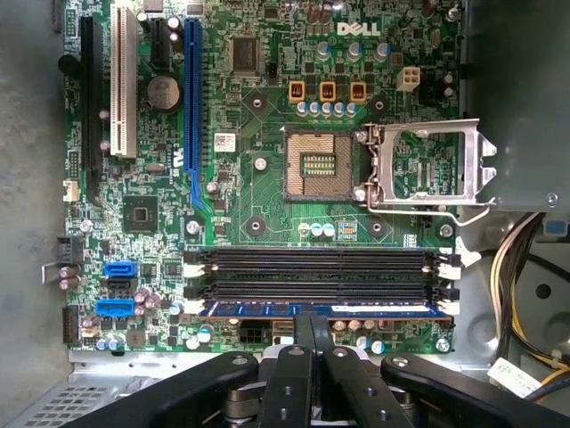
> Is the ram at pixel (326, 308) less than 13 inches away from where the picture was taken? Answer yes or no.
yes
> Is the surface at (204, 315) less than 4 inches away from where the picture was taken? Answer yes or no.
no
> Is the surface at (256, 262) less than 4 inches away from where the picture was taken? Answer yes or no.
no
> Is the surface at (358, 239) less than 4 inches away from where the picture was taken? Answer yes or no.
no
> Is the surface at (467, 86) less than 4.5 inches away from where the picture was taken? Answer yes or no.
no
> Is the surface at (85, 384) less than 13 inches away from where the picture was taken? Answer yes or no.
yes
